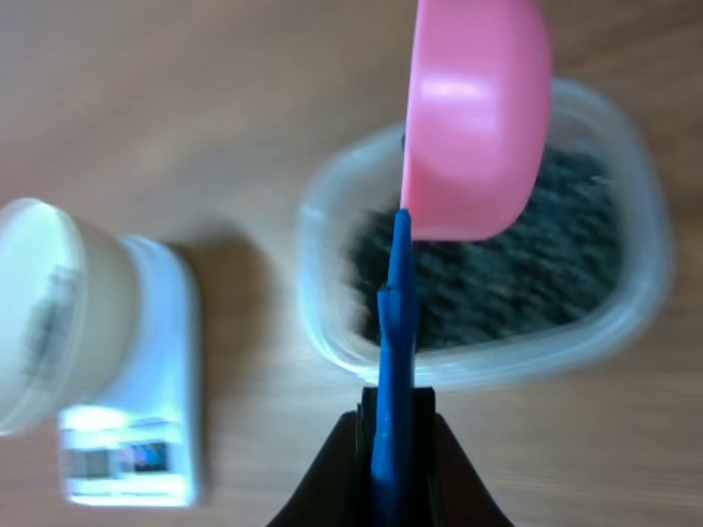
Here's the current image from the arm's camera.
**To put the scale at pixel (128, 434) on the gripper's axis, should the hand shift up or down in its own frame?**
In the end effector's frame, pointing straight at the scale at pixel (128, 434) requires the gripper to move down.

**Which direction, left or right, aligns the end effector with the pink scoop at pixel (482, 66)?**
To reach the pink scoop at pixel (482, 66), the hand has to go right.

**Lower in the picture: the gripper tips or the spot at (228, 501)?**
In the picture, the spot at (228, 501) appears lower than the gripper tips.

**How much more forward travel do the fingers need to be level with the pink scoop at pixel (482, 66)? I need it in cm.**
The gripper's remaining advance to be level with the pink scoop at pixel (482, 66) is 5.6 centimetres.

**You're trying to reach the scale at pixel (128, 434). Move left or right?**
With respect to the fingers, the scale at pixel (128, 434) is located on the left.

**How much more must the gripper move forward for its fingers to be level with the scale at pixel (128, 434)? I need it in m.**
The approach depth from the fingertips to the scale at pixel (128, 434) is about 0.212 metres.

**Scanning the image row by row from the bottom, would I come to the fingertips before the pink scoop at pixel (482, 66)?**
Yes.

